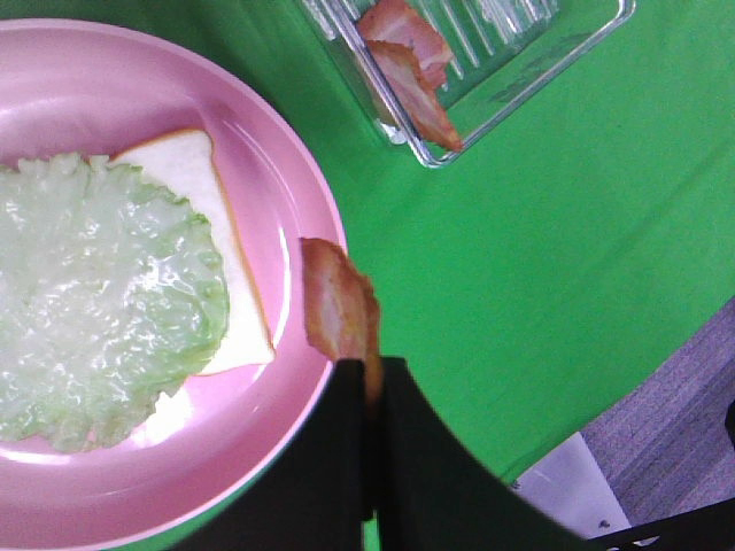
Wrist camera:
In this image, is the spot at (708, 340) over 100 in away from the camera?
no
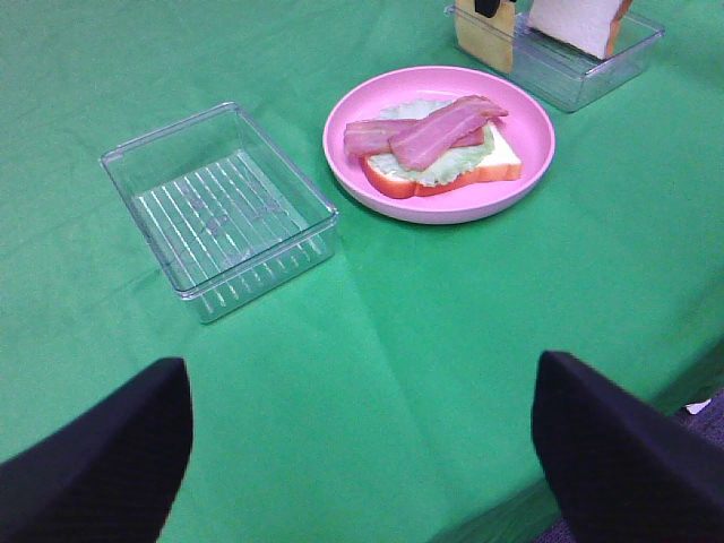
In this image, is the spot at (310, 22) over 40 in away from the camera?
no
